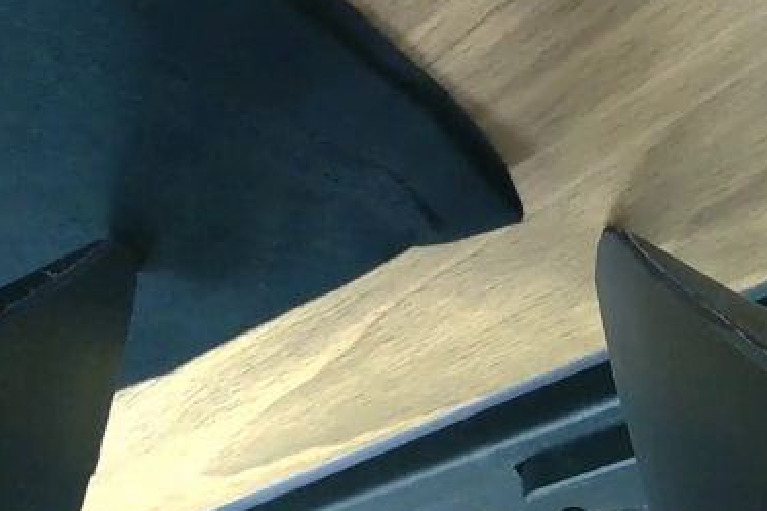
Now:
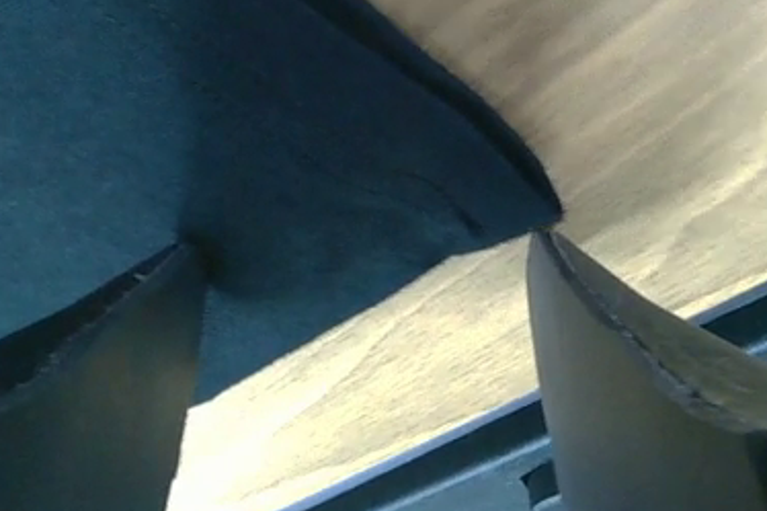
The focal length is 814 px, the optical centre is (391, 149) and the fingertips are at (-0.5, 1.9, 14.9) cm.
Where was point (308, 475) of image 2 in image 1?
[301, 452]
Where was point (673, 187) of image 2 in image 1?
[685, 175]
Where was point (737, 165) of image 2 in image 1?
[751, 155]
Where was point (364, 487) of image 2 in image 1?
[359, 467]
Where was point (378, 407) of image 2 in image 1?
[374, 387]
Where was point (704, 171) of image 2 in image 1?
[717, 159]
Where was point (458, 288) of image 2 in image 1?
[460, 269]
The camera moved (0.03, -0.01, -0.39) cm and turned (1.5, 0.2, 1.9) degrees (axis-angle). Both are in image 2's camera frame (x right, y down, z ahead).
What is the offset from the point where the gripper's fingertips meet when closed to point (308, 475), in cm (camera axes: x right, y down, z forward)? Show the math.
Same point in image 1: (301, 452)
Lens distortion: small
Without the rotation = (301, 452) rotated by (-1.5, -0.2, -1.9) degrees = (308, 480)
Disparity in y = 480 - 475 = 5 px, too small to triangulate
Depth by eye ~ 20.7 cm
Right of the camera = (x - centre x) * depth / focal length = (308 - 391) * 20.7 / 814 = -2.1 cm
Down from the camera = (y - centre y) * depth / focal length = (475 - 149) * 20.7 / 814 = 8.3 cm
From the fingertips = (right, down, depth) - fingertips = (-2.1, 8.3, 20.7) - (-0.5, 1.9, 14.9) = (-1.6, 6.4, 5.8) cm
Between the fingers? no
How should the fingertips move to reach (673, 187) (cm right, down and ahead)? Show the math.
Same point in image 1: (685, 175)
Lens distortion: small
Without the rotation = (685, 175) rotated by (-1.5, -0.2, -1.9) degrees = (683, 187)
Disparity in x = 683 - 673 = 10 px
Pixels from centre = 683 - 391 = 292 px
Depth = (focal length * move right - pixels from centre * move ahead) / disparity = (814 * 0.03 - 292 * (-0.39)) / 10 = (24.42 - (-113.88)) / 10 = 138.3 / 10 = 13.8 cm
Right of the camera = (x - centre x) * depth / focal length = (673 - 391) * 13.8 / 814 = 4.8 cm
Down from the camera = (y - centre y) * depth / focal length = (187 - 149) * 13.8 / 814 = 0.6 cm
From the fingertips = (right, down, depth) - fingertips = (4.8, 0.6, 13.8) - (-0.5, 1.9, 14.9) = (5.3, -1.3, -1.1) cm
Between the fingers? no
